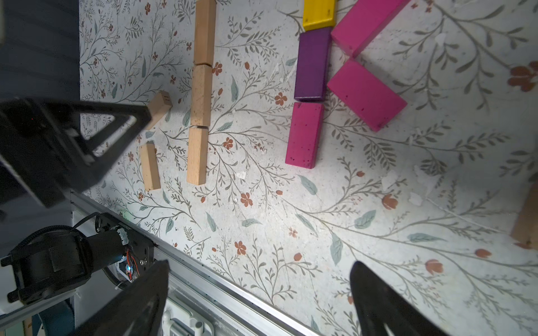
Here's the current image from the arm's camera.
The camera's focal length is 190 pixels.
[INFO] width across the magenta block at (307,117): 2.9 centimetres
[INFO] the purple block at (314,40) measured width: 2.9 centimetres
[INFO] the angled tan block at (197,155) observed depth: 26.5 centimetres
